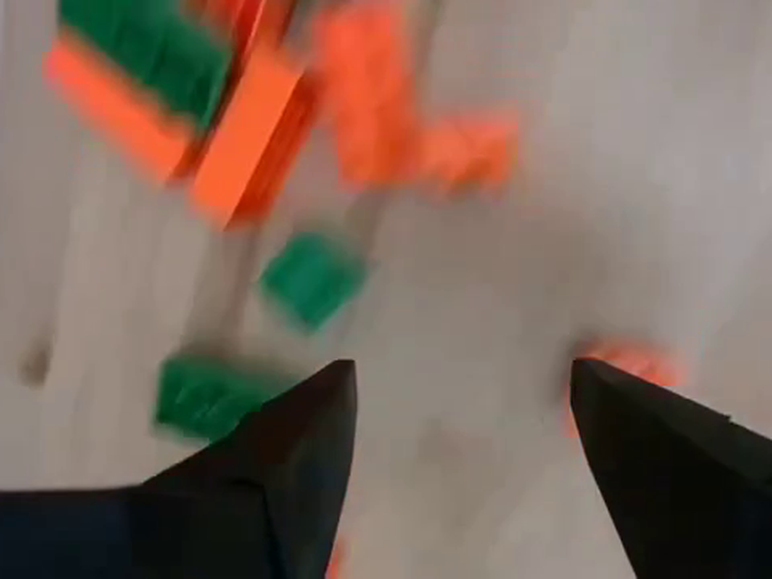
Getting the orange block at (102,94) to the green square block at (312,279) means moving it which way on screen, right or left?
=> right
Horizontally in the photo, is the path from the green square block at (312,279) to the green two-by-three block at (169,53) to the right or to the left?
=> left
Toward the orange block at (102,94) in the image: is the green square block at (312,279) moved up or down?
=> up
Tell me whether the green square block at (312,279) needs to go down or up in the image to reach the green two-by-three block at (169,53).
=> up
